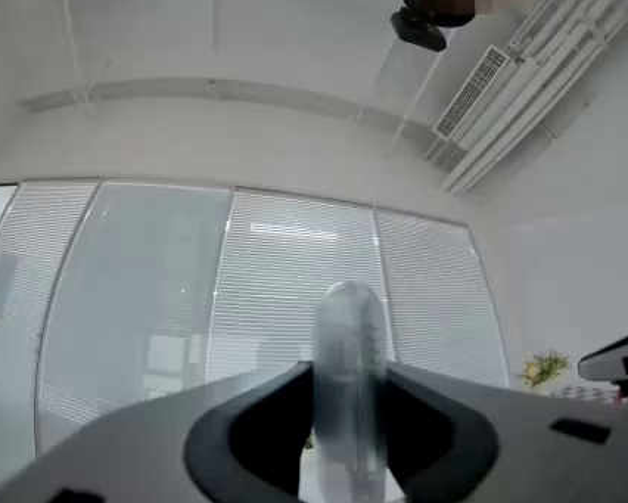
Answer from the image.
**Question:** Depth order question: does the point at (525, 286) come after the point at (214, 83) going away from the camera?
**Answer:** No

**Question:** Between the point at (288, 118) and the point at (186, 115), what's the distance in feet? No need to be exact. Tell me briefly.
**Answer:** Just about 3 ft.

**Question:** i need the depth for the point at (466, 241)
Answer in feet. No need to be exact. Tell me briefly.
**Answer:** 6 ft, roughly.

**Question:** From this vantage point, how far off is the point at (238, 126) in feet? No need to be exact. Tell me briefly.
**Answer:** 6 ft, roughly.

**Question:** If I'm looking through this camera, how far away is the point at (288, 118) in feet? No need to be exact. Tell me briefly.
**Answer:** Roughly 6 ft from the viewpoint.

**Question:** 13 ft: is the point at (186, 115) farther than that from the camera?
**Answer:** No

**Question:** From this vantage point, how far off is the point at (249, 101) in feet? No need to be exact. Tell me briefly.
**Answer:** Around 6 ft.

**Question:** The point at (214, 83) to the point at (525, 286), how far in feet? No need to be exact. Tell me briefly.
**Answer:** ~11 ft

